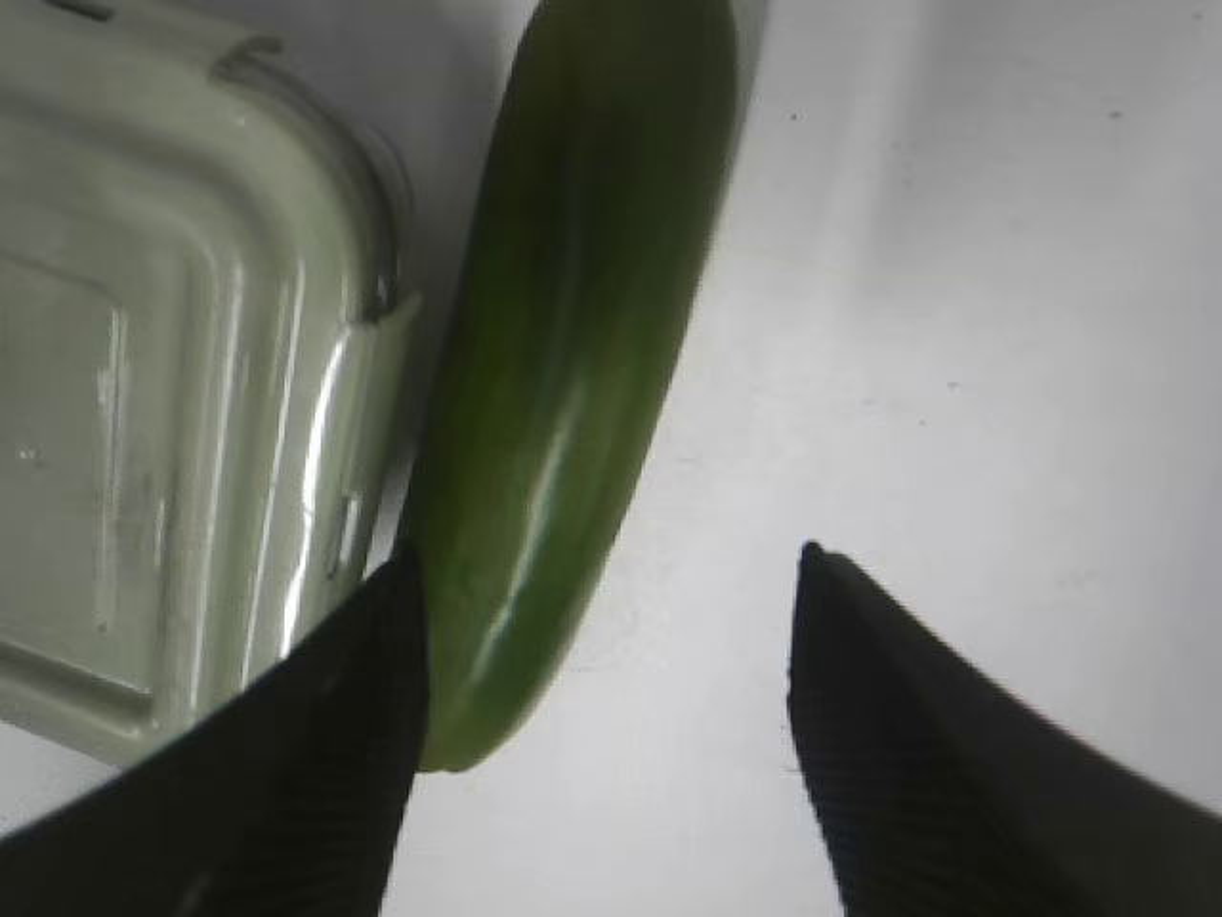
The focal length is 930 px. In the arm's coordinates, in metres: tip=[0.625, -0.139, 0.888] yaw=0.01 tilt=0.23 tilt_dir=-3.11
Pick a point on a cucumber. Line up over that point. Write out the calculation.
Cucumber: at (573, 381)
Going straight down, the gripper lands at: (694, 375)
Offset right in the picture: about -0.016 m
Offset up in the picture: about 0.013 m
Picture right, in the arm's axes = (cos(yaw), sin(yaw)) = (cos(0.01), sin(0.01)) = (1.000, 0.010)
Picture up, in the arm's axes = (-sin(yaw), cos(yaw)) = (-0.010, 1.000)
Move = offset right * picture right + offset up * picture up = -0.016 * (1.000, 0.010) + 0.013 * (-0.010, 1.000) = (-0.016, 0.013) m
Goal = tip + move = (0.625, -0.139) + (-0.016, 0.013) = (0.609, -0.126) m
Length of the move = sqrt((-0.016)^2 + 0.013^2) = 0.021 m
Lined up to begin with (within 0.02 m)? 0.021 >= 0.02, so no
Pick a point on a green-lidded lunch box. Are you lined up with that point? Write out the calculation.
Green-lidded lunch box: at (170, 381)
Going straight down, the gripper lands at: (694, 375)
Offset right in the picture: about -0.078 m
Offset up in the picture: about 0.015 m
Picture right, in the arm's axes = (cos(yaw), sin(yaw)) = (cos(0.01), sin(0.01)) = (1.000, 0.010)
Picture up, in the arm's axes = (-sin(yaw), cos(yaw)) = (-0.010, 1.000)
Move = offset right * picture right + offset up * picture up = -0.078 * (1.000, 0.010) + 0.015 * (-0.010, 1.000) = (-0.078, 0.014) m
Goal = tip + move = (0.625, -0.139) + (-0.078, 0.014) = (0.547, -0.125) m
Length of the move = sqrt((-0.078)^2 + 0.014^2) = 0.079 m
Lined up (within 0.02 m)? 0.079 >= 0.02, so no
